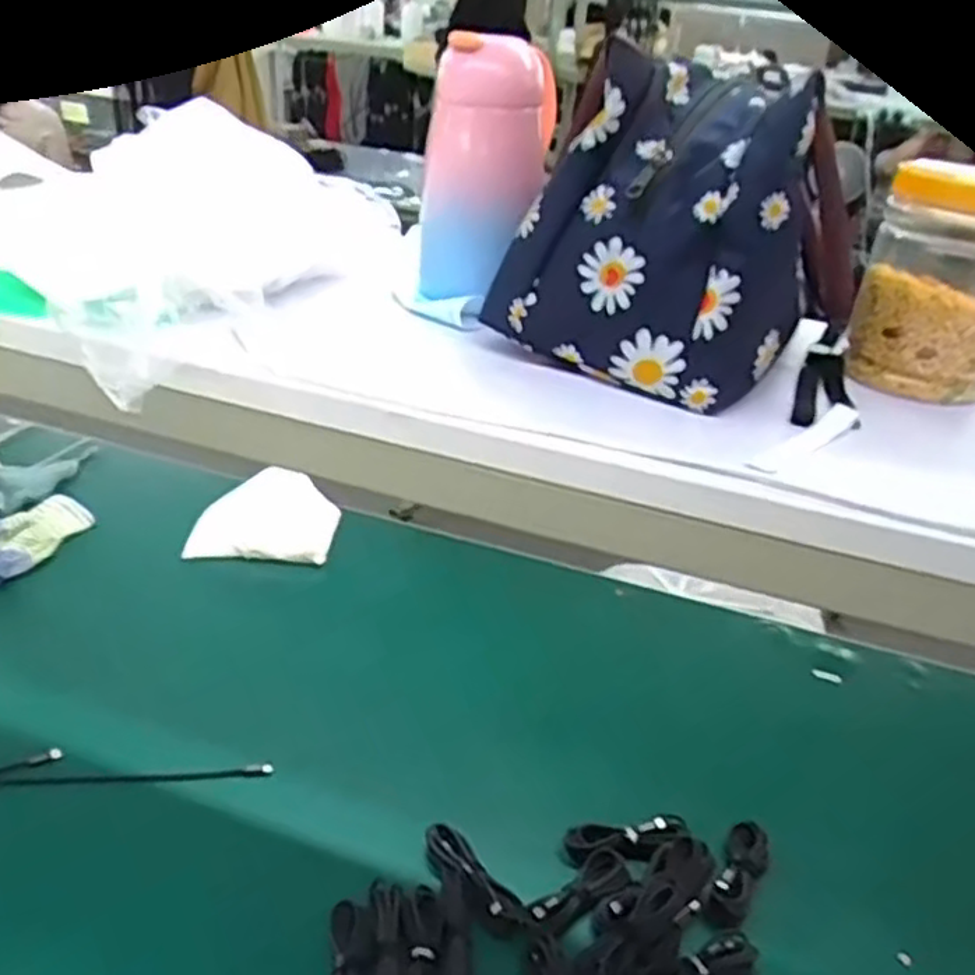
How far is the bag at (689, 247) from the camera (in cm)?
47.2
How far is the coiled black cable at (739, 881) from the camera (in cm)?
76.3
